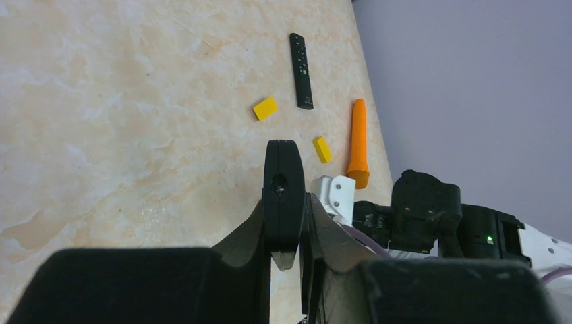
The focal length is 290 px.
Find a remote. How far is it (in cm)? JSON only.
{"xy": [297, 40], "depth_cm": 58.4}
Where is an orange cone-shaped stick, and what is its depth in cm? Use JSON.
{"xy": [358, 170], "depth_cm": 62.9}
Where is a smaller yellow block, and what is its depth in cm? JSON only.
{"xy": [267, 107], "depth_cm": 47.9}
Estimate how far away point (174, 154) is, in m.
0.361
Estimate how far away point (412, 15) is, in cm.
80.4
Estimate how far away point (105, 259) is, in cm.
3.4
